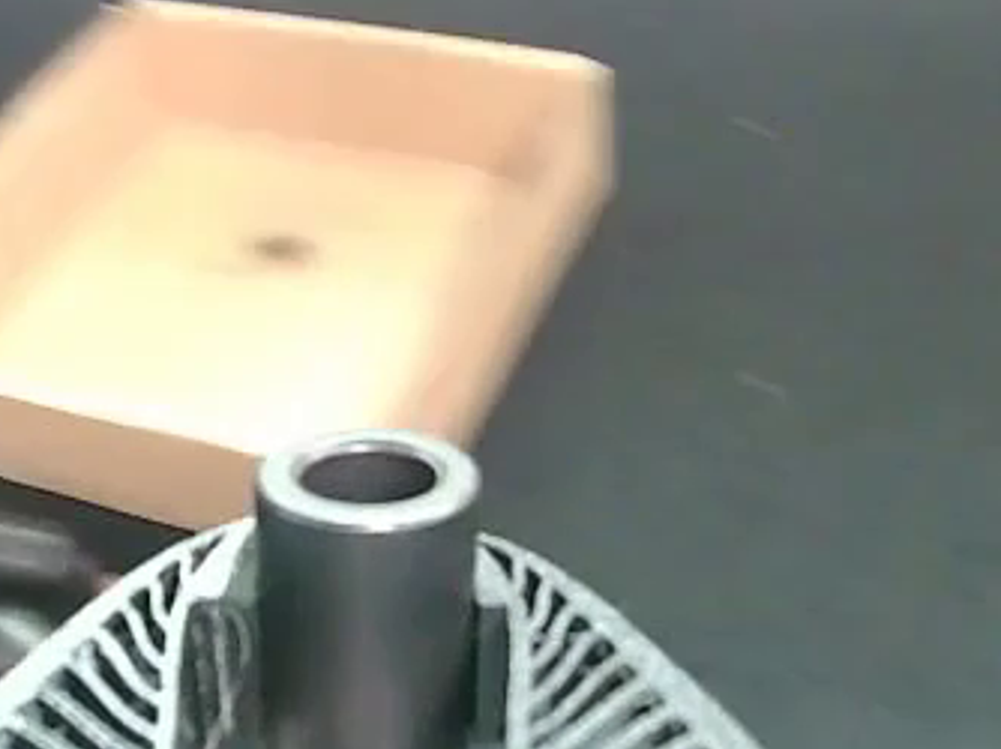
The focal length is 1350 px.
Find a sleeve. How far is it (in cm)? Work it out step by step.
Location: (367, 699)
Opposite edges: (259, 659), (472, 659)
Size in pixels = 472 − 259 = 213 px
Physical size ≈ 1.9 cm
Depth = focal length × physical size / size in pixels = 1350 × 1.9 / 213 = 12.0 cm
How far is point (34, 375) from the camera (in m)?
0.373
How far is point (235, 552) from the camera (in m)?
0.124
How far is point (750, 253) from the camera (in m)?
0.376
